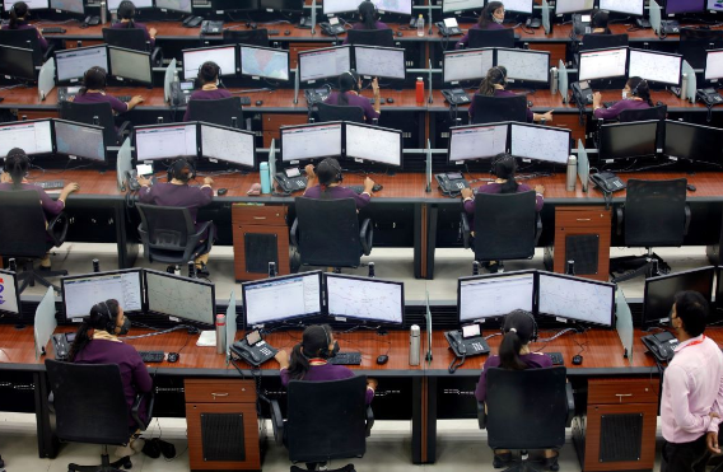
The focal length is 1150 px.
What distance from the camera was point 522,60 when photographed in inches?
413

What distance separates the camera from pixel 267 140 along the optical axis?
10121 mm

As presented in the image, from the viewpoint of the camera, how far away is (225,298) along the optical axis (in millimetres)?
8204

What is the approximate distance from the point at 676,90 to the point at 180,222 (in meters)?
4.92

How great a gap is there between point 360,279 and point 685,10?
680cm

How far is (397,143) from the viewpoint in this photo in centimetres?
873

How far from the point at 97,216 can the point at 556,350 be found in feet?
13.4

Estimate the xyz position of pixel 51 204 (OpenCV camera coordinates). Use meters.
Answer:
(-2.23, -0.23, 8.30)

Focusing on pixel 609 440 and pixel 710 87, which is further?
pixel 710 87

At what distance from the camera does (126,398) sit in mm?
6293

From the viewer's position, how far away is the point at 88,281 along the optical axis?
22.7 ft

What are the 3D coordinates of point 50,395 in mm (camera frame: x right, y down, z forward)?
(-1748, 894, 6478)

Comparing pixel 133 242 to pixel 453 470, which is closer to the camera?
pixel 453 470

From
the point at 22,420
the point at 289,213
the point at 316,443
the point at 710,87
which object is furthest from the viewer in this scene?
the point at 710,87

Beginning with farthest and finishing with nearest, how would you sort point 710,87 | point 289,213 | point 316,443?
point 710,87 → point 289,213 → point 316,443

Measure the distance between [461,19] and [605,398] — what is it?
661 cm

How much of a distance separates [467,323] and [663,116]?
11.1 ft

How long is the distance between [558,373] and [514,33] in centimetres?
644

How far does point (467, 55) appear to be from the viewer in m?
10.5

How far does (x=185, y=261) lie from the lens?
828 centimetres

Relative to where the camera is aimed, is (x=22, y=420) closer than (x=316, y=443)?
No

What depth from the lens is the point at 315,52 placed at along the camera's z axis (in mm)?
10428

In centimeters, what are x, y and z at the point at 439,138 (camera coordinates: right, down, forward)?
(71, -89, 1045)
